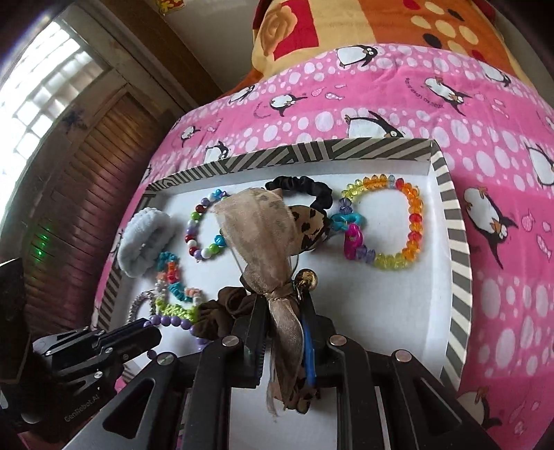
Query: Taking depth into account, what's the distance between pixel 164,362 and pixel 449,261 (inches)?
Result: 5.6 in
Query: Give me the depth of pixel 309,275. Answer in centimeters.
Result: 10.9 cm
